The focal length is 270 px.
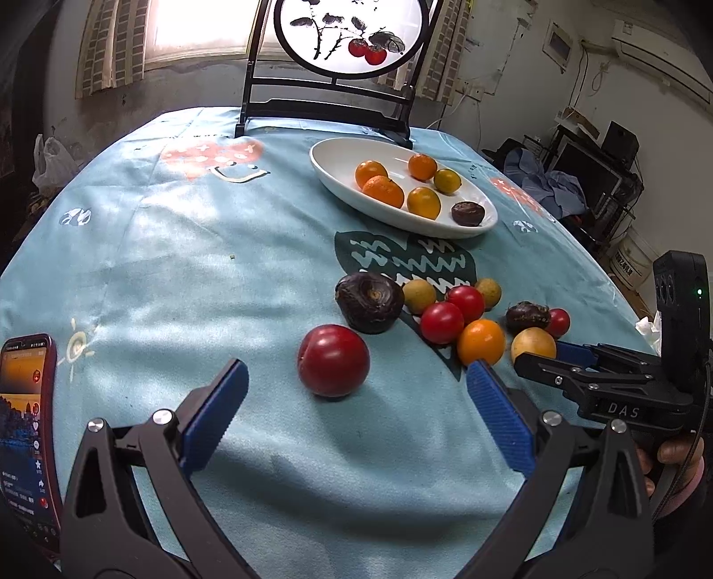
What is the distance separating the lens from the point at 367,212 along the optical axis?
25.8cm

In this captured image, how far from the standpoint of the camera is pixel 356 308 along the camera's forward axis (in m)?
0.17

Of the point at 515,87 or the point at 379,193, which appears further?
the point at 515,87

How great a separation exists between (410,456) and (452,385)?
58mm

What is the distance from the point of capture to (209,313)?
0.530ft

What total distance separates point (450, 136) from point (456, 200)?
511mm

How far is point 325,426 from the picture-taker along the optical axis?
13.1cm

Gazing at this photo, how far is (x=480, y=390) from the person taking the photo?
9.9 centimetres

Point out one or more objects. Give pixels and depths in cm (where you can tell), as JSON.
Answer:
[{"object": "phone", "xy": [26, 422]}, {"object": "red plum", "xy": [333, 360], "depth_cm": 12.7}, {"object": "black-framed round screen", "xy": [351, 35]}, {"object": "white oval plate", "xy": [338, 177]}]

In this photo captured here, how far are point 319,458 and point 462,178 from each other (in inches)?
16.79

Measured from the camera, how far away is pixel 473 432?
0.465 feet

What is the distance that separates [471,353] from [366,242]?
0.14m

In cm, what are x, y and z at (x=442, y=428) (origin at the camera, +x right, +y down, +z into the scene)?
(5.2, 8.8, 14.2)

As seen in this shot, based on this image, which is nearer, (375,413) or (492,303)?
(375,413)

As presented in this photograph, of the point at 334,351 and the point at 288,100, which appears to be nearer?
the point at 334,351

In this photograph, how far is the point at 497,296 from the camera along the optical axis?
0.22 metres

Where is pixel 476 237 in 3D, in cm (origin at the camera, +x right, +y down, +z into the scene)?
(15.0, -5.7, 31.7)

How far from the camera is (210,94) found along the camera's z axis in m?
0.79
